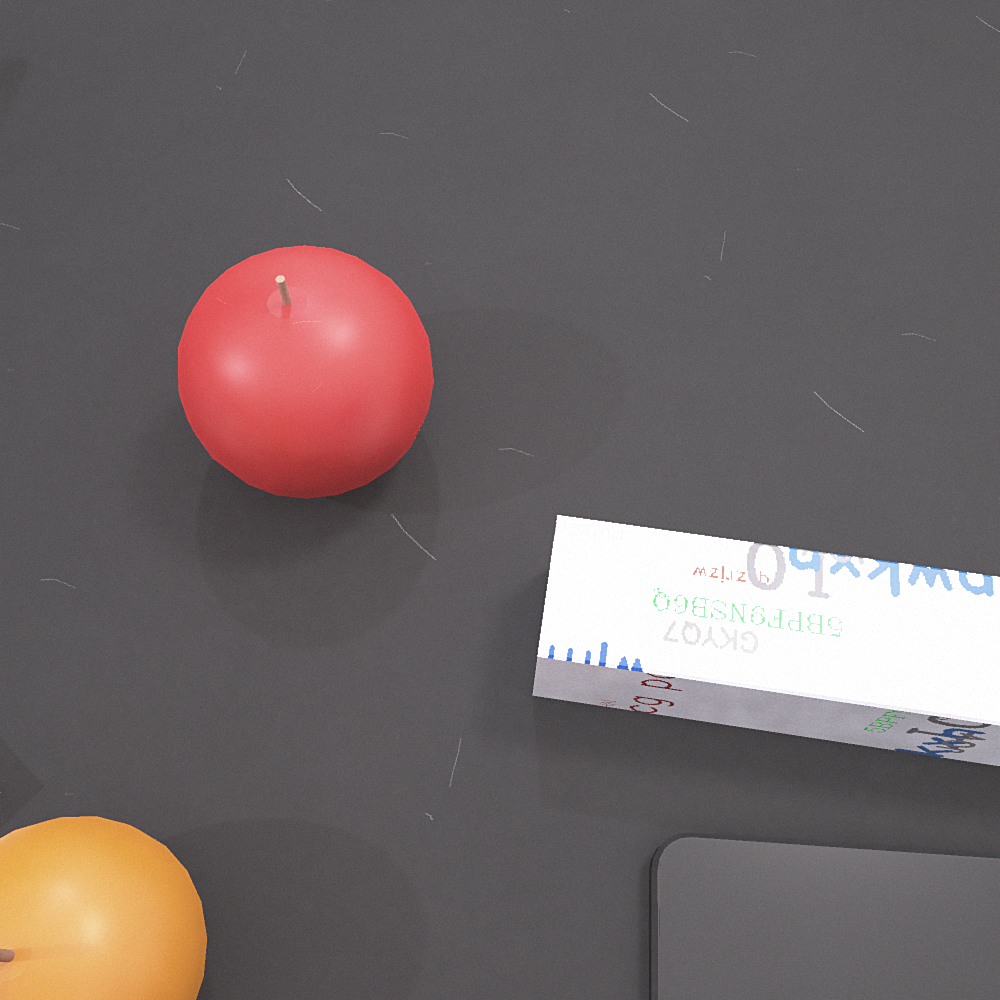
The spot at pixel [403, 386] is how far from the spot at pixel [162, 838]? Answer in mm. A rough figure will do.
Answer:
145
Depth of the spot at pixel [481, 329] from the viewer? Answer in mm. A rough figure will do.
Answer:
364
The spot at pixel [575, 890] and the spot at pixel [489, 402]: how much farther off is the second one? Answer in mm. A rough figure will do.
Answer:
70
Is the spot at pixel [145, 169] at less than 300mm from the camera?
Answer:
No
Taking 200mm as the threshold, is the spot at pixel [403, 386] beyond it from the camera?
Answer:
Yes
